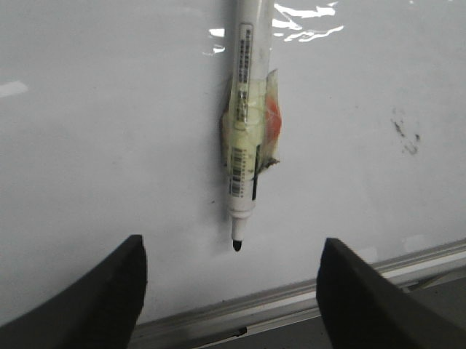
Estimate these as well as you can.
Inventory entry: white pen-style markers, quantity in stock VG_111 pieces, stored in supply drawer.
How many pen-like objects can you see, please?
There is one pen-like object.
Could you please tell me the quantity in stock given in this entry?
VG_111 pieces
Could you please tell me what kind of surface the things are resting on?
A glossy white surface
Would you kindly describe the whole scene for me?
A slim, pale pen-like object with a dark tip lies over a small crumpled piece of yellowish-green and reddish material. They rest on a shiny surface that has bright reflections and a dark smudge, with a raised edge running along the bottom. Two dark, blurry gripper fingertips show in the lower part of the view.
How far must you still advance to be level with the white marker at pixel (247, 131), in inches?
approx. 2.1 inches
